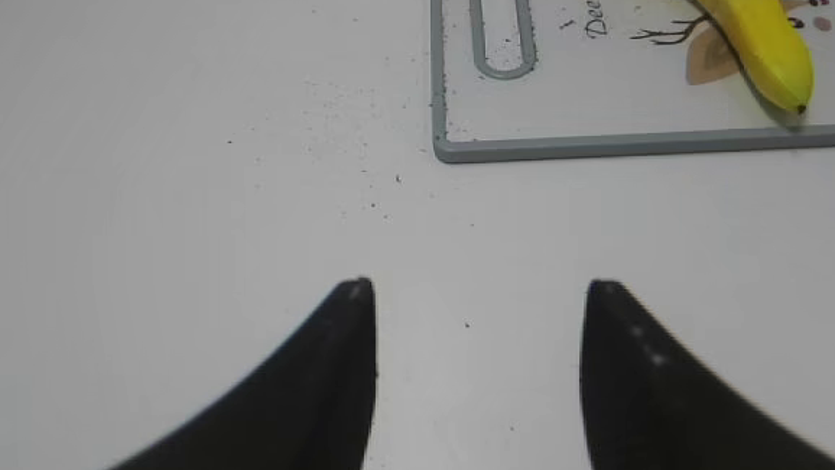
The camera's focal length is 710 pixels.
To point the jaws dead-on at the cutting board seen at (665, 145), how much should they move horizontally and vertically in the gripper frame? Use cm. right by 11.1, down by 7.1
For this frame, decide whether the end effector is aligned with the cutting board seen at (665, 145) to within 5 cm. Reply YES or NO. NO
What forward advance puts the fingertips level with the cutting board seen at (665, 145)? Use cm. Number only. 28.3
